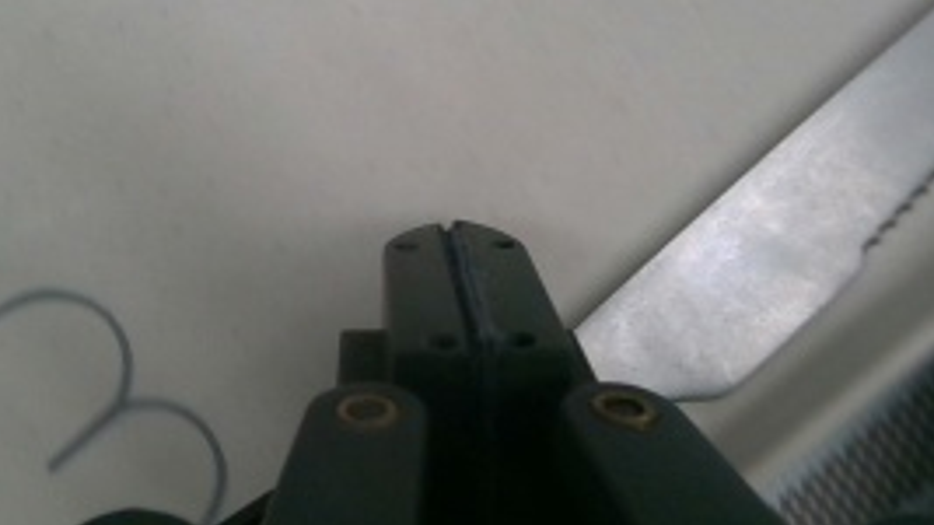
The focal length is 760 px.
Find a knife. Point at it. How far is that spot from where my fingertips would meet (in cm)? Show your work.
Where the fingertips would meet: pixel (436, 288), depth ≈ 11.2 cm
Knife: pixel (760, 260), depth ≈ 10.7 cm
Forward = object depth - fingertip depth = 10.7 - 11.2 = -0.5 cm
Right of the fingertips ≈ 4.5 cm
Down from the fingertips ≈ -0.4 cm
Straight-line distance = sqrt(forward^2 + right^2 + down^2) = sqrt((-0.5)^2 + 4.5^2 + (-0.4)^2) = 4.5 cm
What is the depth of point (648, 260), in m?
0.109
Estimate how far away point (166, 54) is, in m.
0.118
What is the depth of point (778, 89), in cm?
10.7
